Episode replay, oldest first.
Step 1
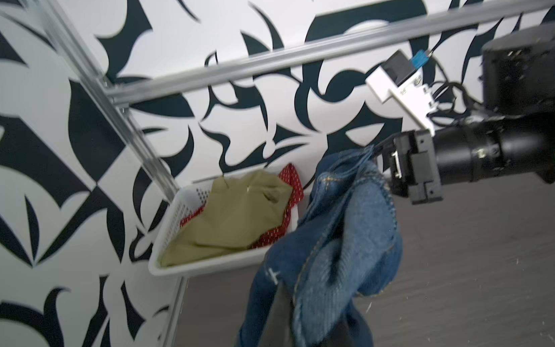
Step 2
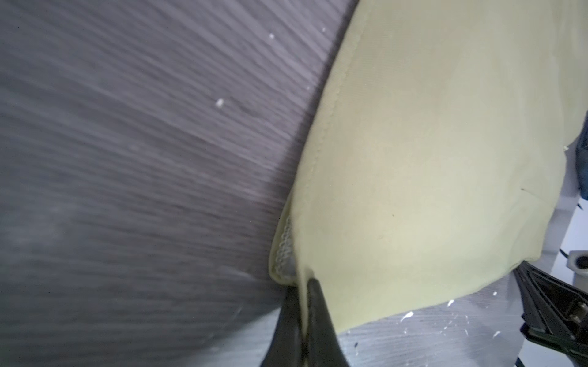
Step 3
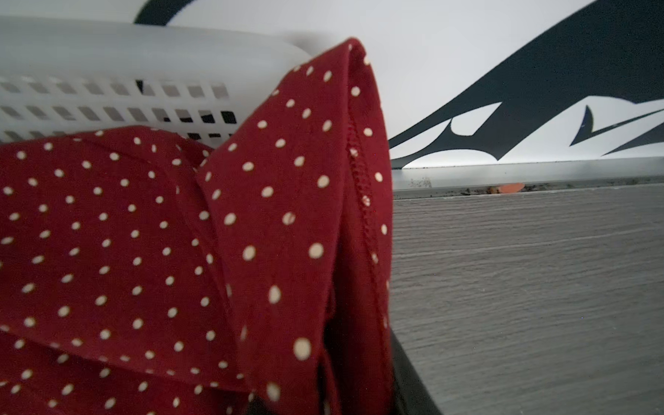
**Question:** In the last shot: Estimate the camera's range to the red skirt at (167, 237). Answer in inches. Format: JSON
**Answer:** {"answer_in": 5.2}

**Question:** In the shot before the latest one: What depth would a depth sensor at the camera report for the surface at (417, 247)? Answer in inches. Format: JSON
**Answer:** {"answer_in": 5.1}

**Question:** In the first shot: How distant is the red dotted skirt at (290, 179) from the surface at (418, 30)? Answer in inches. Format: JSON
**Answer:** {"answer_in": 17.9}

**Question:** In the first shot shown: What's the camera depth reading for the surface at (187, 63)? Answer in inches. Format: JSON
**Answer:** {"answer_in": 20.7}

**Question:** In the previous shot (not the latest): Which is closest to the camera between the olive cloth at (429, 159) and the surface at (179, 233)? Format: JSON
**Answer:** {"answer": "surface at (179, 233)"}

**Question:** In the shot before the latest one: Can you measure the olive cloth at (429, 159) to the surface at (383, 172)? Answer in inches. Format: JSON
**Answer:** {"answer_in": 1.2}

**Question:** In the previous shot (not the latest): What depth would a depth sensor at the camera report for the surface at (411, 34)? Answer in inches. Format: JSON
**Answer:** {"answer_in": 3.3}

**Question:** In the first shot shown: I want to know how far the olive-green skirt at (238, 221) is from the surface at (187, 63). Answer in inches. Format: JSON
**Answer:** {"answer_in": 14.9}

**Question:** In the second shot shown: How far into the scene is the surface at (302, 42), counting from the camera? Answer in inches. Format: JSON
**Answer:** {"answer_in": 2.9}

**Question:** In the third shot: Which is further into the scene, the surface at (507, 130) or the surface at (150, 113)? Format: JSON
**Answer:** {"answer": "surface at (507, 130)"}

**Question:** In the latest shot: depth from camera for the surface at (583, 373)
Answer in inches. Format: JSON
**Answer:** {"answer_in": 7.3}

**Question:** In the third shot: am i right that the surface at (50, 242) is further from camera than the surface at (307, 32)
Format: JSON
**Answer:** {"answer": true}

